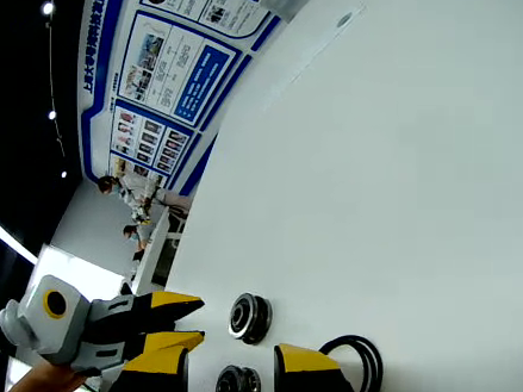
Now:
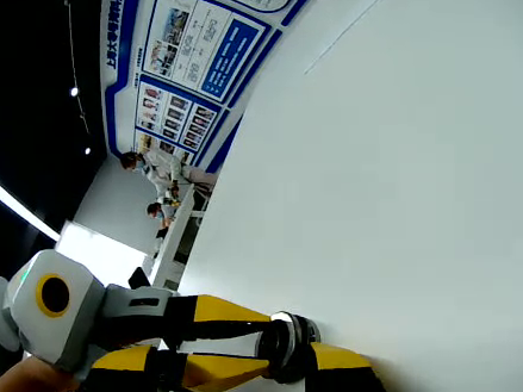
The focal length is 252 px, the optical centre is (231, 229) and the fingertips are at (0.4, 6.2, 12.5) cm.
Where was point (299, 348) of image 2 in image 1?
[257, 319]
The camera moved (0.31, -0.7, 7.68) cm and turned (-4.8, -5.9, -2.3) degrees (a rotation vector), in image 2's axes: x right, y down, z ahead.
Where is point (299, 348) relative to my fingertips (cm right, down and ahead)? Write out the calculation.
Match in image 1: (257, 319)
Lens distortion: too large to triangulate
Depth by eye ≈ 11.7 cm
Right of the camera ≈ 3.5 cm
Down from the camera ≈ 6.2 cm
Offset = (right, down, depth) − fingertips = (3.5, 6.2, 11.7) − (0.4, 6.2, 12.5) = (3.1, 0.0, -0.8) cm
Between the fingers? maybe
